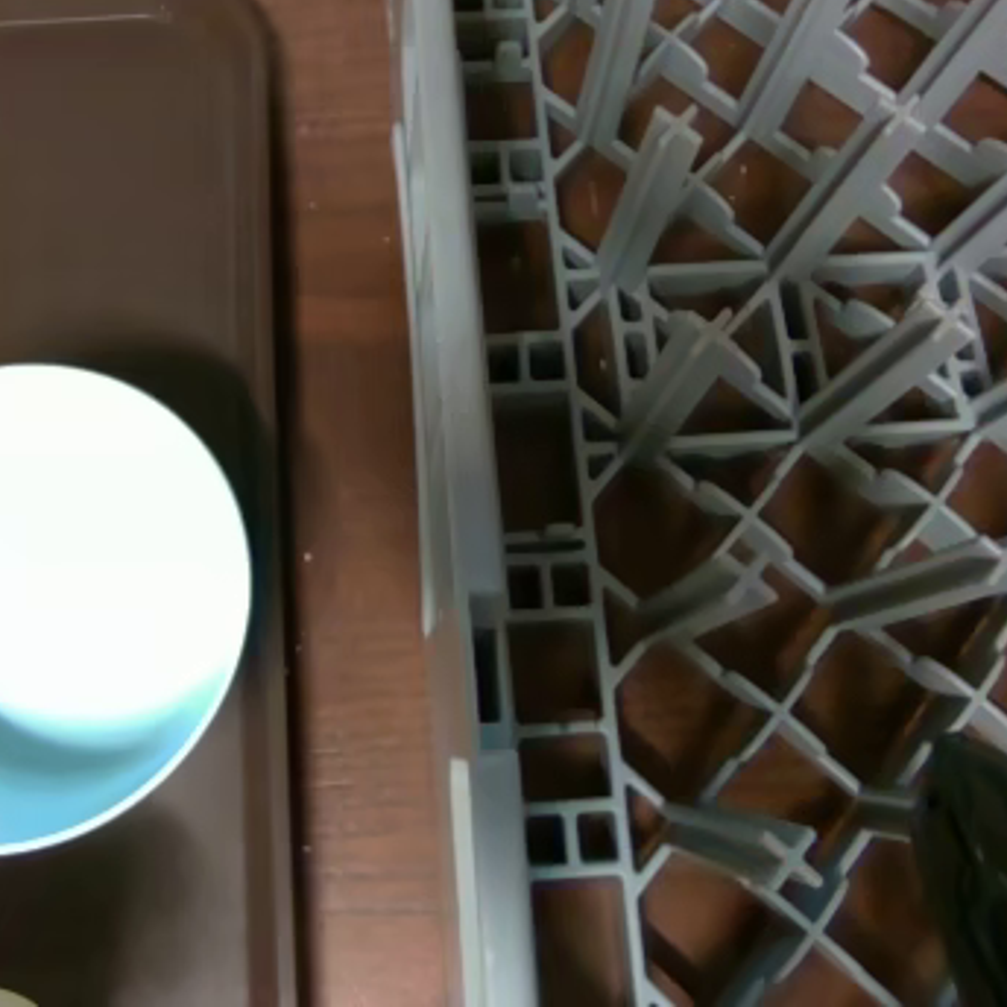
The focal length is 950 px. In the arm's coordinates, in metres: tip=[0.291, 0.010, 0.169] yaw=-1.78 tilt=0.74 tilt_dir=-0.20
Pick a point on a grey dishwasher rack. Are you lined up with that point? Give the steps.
Grey dishwasher rack: at (906, 335)
Spot straight below the gripper: (429, 798)
Gap right in the picture ≈ 0.109 m
Gap up in the picture ≈ 0.104 m
Picture right, in the arm's axes = (cos(yaw), sin(yaw)) = (cos(-1.78), sin(-1.78)) = (-0.208, -0.978)
Picture up, in the arm's axes = (-sin(yaw), cos(yaw)) = (0.978, -0.208)
Move = gap right * picture right + gap up * picture up = 0.109 * (-0.208, -0.978) + 0.104 * (0.978, -0.208) = (0.079, -0.128) m
New position = tip + move = (0.291, 0.010) + (0.079, -0.128) = (0.370, -0.118) m
Distance to move = sqrt(0.079^2 + (-0.128)^2) = 0.150 m
Lined up (within 0.02 m)? 0.150 >= 0.02, so no
